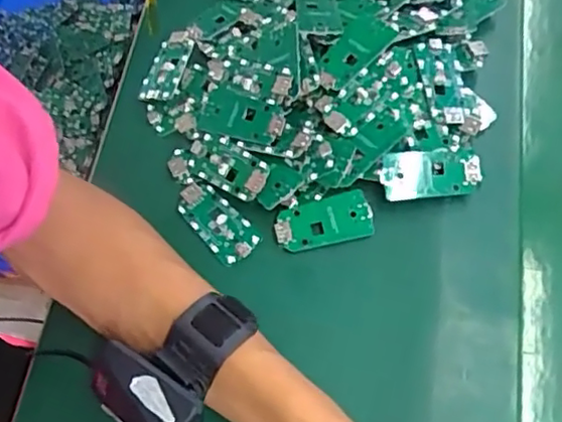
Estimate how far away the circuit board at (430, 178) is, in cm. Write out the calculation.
Endpoints: (378, 179), (481, 169)
Physical span ~ 6.8 cm
Apparent span = sqrt((481 - 378)**2 + (179 - 169)**2) = 103 px
Focal length ~ 630 px
Depth = focal length * physical span / apparent span = 630 * 6.8 / 103 = 41.6 cm
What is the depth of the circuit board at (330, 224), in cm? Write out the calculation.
Endpoints: (274, 233), (371, 209)
Physical span ~ 6.6 cm
Apparent span = sqrt((371 - 274)**2 + (233 - 209)**2) = 100 px
Depth = focal length * physical span / apparent span = 630 * 6.6 / 100 = 41.6 cm
